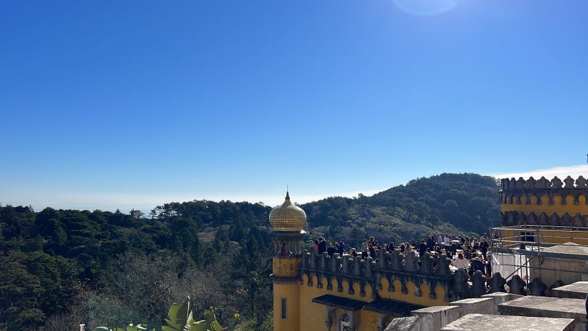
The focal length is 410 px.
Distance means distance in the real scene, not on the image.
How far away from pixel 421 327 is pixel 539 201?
66.3ft

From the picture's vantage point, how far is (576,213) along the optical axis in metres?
20.7

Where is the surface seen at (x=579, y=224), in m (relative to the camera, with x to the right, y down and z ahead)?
(14.17, 2.93, 20.12)

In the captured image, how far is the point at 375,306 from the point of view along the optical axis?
47.9 ft

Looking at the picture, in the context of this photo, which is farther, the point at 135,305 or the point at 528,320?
the point at 135,305

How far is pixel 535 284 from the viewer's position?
944 cm

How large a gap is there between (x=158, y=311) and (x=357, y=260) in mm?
27457

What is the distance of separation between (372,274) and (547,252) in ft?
23.2

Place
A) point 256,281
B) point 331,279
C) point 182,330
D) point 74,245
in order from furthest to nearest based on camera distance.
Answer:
1. point 74,245
2. point 256,281
3. point 331,279
4. point 182,330

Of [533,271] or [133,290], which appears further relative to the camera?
[133,290]

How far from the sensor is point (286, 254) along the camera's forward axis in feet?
62.8

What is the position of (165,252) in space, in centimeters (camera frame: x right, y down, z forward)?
(-1850, 1244, 5822)

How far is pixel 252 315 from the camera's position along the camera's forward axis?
1672 inches

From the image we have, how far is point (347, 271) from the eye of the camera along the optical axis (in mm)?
16719

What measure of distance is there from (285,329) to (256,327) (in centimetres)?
1934

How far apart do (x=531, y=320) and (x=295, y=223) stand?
1481 cm

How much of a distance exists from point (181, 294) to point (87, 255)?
28903 mm

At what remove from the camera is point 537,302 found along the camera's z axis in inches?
219

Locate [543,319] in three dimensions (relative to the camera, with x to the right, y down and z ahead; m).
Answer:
(2.73, 1.69, 4.44)

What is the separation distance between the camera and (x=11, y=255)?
4397cm

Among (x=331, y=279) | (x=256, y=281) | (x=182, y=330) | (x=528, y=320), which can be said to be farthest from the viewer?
(x=256, y=281)

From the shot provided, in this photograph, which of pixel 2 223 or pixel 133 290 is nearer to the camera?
pixel 133 290

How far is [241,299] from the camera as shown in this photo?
4356cm
